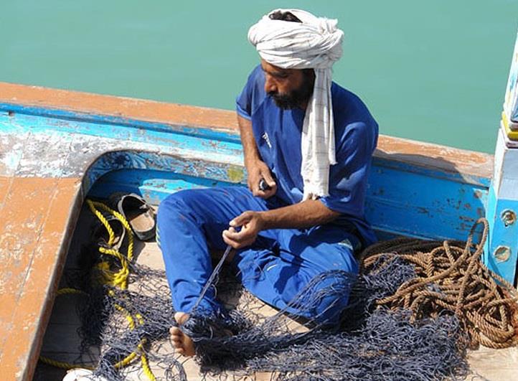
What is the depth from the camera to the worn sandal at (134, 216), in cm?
401.2
